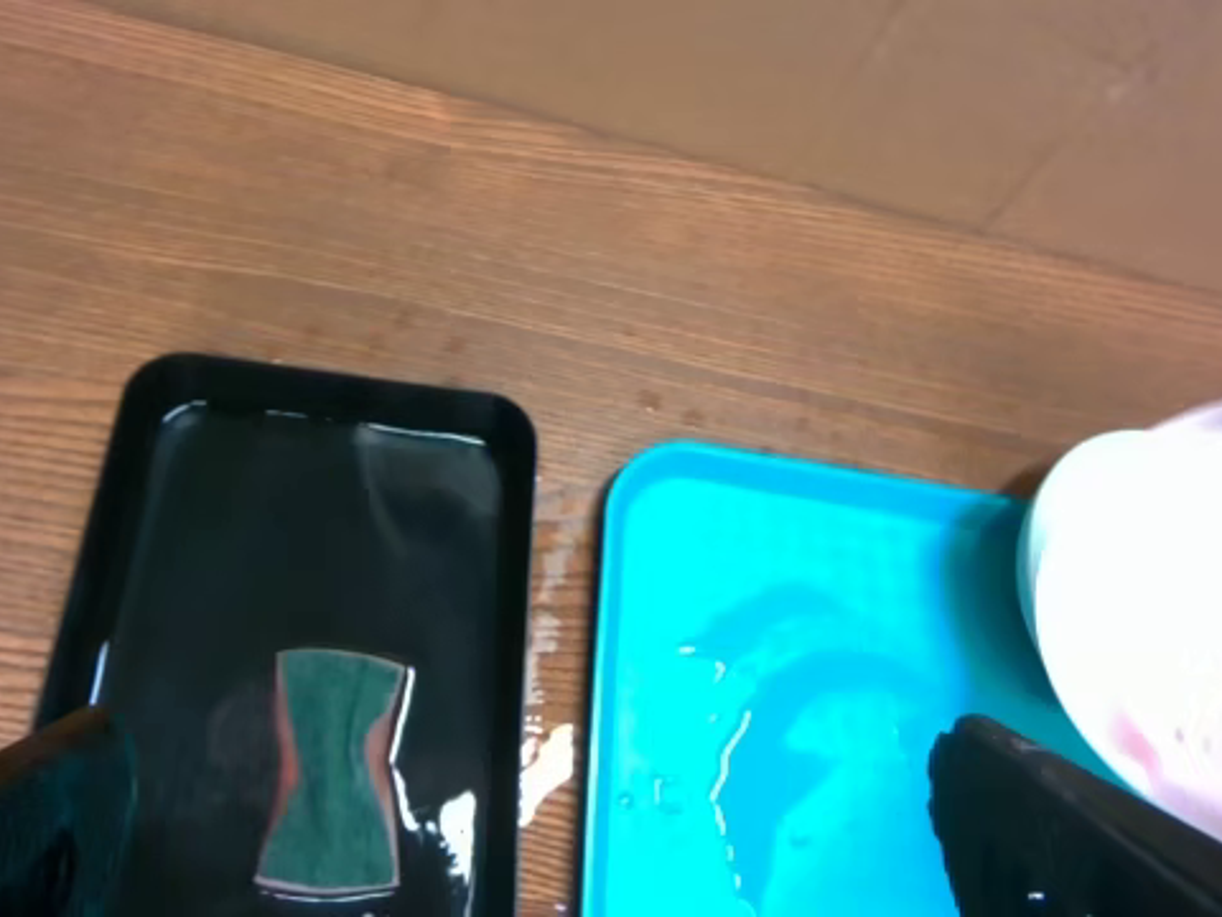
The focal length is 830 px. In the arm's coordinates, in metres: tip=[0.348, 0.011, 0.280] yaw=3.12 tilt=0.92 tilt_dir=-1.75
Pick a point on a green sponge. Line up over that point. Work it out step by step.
Green sponge: pixel (329, 808)
Where the gripper would land: (391, 825)
Gap right in the picture ≈ -0.024 m
Gap up in the picture ≈ 0.005 m
Picture right, in the arm's axes = (cos(yaw), sin(yaw)) = (cos(3.12), sin(3.12)) = (-1.000, 0.022)
Picture up, in the arm's axes = (-sin(yaw), cos(yaw)) = (-0.022, -1.000)
Move = gap right × picture right + gap up × picture up = -0.024 × (-1.000, 0.022) + 0.005 × (-0.022, -1.000) = (0.024, -0.006) m
Target = tip + move = (0.348, 0.011) + (0.024, -0.006) = (0.372, 0.005) m
Length of the move = √(0.024² + (-0.006)²) = 0.025 m
Lined up before the move (within 0.02 m)? 0.025 ≥ 0.02, so no
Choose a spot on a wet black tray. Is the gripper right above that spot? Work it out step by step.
Wet black tray: pixel (136, 485)
Where the gripper would land: (391, 825)
Gap right in the picture ≈ -0.128 m
Gap up in the picture ≈ 0.141 m
Picture right, in the arm's axes = (cos(yaw), sin(yaw)) = (cos(3.12), sin(3.12)) = (-1.000, 0.022)
Picture up, in the arm's axes = (-sin(yaw), cos(yaw)) = (-0.022, -1.000)
Move = gap right × picture right + gap up × picture up = -0.128 × (-1.000, 0.022) + 0.141 × (-0.022, -1.000) = (0.125, -0.144) m
Target = tip + move = (0.348, 0.011) + (0.125, -0.144) = (0.473, -0.133) m
Length of the move = √(0.125² + (-0.144)²) = 0.191 m
Lined up (within 0.02 m)? 0.191 ≥ 0.02, so no
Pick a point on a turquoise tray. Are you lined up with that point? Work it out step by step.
Turquoise tray: pixel (787, 762)
Where the gripper would land: (391, 825)
Gap right in the picture ≈ 0.186 m
Gap up in the picture ≈ 0.031 m
Picture right, in the arm's axes = (cos(yaw), sin(yaw)) = (cos(3.12), sin(3.12)) = (-1.000, 0.022)
Picture up, in the arm's axes = (-sin(yaw), cos(yaw)) = (-0.022, -1.000)
Move = gap right × picture right + gap up × picture up = 0.186 × (-1.000, 0.022) + 0.031 × (-0.022, -1.000) = (-0.187, -0.027) m
Target = tip + move = (0.348, 0.011) + (-0.187, -0.027) = (0.161, -0.016) m
Length of the move = √((-0.187)² + (-0.027)²) = 0.189 m
Lined up (within 0.02 m)? 0.189 ≥ 0.02, so no
